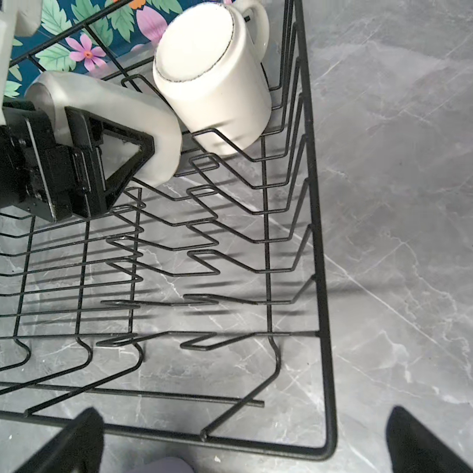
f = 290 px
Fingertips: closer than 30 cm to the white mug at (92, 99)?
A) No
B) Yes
B) Yes
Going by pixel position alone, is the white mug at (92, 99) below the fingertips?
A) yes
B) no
B) no
